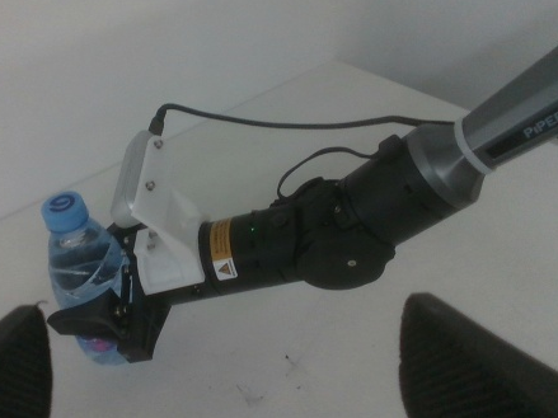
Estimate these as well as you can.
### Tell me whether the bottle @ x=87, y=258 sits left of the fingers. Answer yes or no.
yes

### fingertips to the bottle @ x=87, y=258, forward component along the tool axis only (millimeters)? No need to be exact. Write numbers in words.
two hundred seventy-one millimetres

